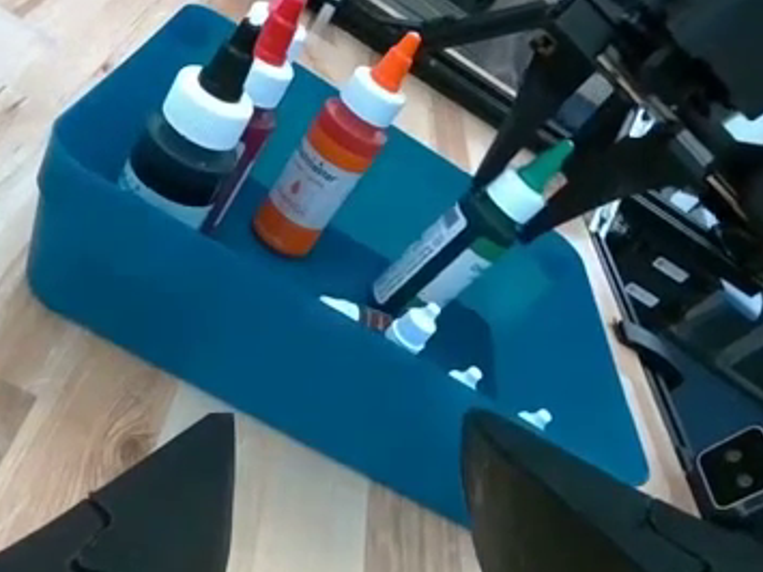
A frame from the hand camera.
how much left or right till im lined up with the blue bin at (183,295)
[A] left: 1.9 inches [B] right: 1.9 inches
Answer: [A] left: 1.9 inches
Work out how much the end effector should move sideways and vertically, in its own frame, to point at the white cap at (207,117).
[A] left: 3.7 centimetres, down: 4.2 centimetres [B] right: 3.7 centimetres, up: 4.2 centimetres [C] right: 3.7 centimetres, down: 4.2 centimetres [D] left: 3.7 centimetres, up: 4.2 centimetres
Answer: [D] left: 3.7 centimetres, up: 4.2 centimetres
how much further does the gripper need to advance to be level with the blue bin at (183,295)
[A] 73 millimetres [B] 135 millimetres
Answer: [B] 135 millimetres
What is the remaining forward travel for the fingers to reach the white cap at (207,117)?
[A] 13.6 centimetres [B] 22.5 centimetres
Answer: [A] 13.6 centimetres
